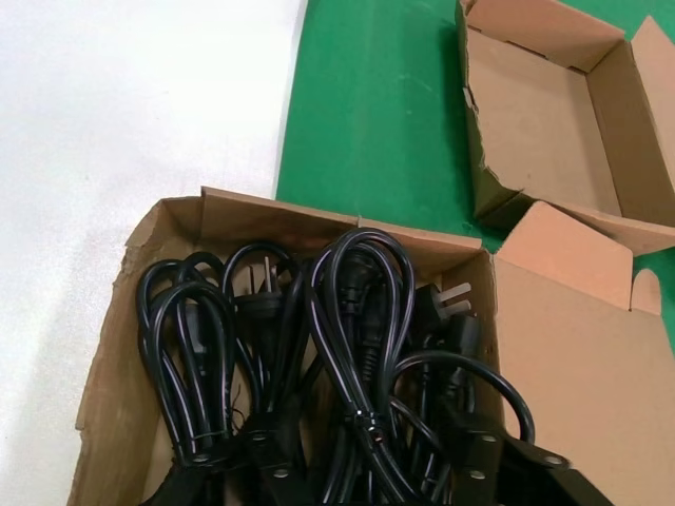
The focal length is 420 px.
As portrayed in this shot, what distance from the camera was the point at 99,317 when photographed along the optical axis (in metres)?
0.233

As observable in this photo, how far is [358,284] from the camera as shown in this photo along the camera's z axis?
18.9 cm

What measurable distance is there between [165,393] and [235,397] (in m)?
0.046

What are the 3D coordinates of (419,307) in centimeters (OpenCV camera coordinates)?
(5.0, 3.3, 26.2)

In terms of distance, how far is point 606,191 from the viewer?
1.374ft

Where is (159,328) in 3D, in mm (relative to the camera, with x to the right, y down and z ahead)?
(-89, 36, 204)

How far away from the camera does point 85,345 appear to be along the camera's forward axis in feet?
0.741

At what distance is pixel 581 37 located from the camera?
1.457 feet

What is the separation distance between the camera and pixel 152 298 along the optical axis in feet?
0.724

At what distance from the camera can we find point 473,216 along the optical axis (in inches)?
13.69

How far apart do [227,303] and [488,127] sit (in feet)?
0.997

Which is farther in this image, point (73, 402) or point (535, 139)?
point (535, 139)

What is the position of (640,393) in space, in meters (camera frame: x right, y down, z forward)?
(0.235, 0.108, 0.319)

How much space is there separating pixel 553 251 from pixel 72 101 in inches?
13.76

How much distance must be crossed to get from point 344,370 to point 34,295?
18.7cm

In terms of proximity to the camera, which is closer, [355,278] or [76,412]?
[355,278]

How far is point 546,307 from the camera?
28.9 cm

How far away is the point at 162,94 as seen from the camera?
0.976ft

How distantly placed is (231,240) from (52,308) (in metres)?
0.105

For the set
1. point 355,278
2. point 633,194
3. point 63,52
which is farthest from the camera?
point 633,194

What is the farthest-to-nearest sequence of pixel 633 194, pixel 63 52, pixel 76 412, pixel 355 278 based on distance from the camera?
pixel 633 194, pixel 63 52, pixel 76 412, pixel 355 278

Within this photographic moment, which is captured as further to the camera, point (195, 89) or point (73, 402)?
point (195, 89)

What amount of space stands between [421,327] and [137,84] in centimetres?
26.0
